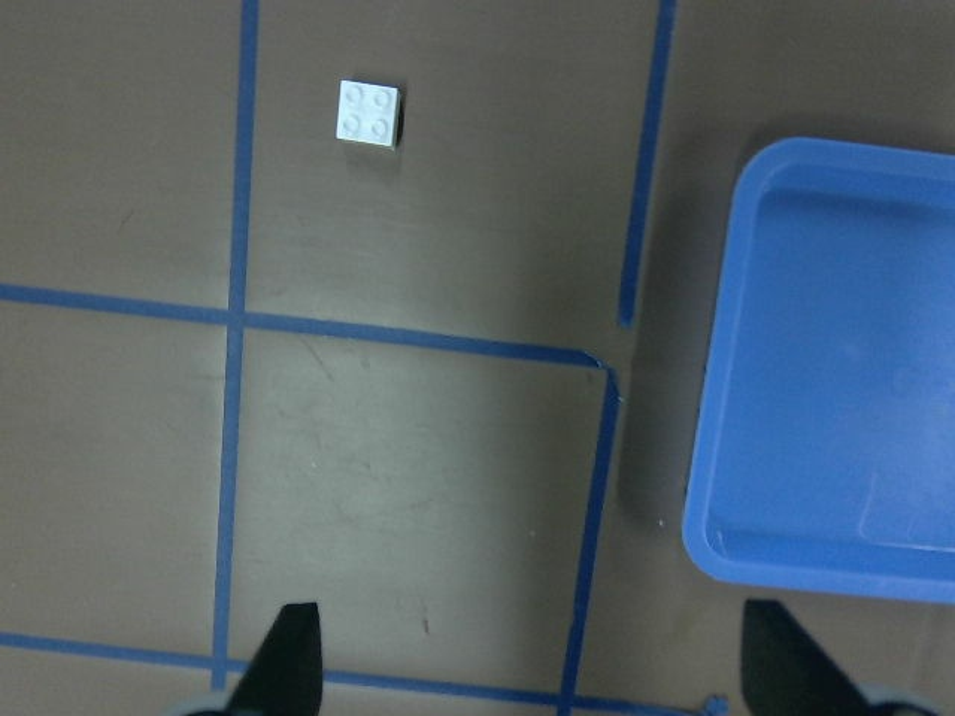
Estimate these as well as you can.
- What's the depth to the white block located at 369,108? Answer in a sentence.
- The camera is separated from the white block located at 369,108 by 40.0 centimeters.
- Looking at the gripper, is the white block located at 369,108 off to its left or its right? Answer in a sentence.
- Horizontally, the white block located at 369,108 is offset from the gripper to the left.
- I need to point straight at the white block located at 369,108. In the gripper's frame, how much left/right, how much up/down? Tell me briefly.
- Shift 7.8 centimeters left and 17.8 centimeters up.
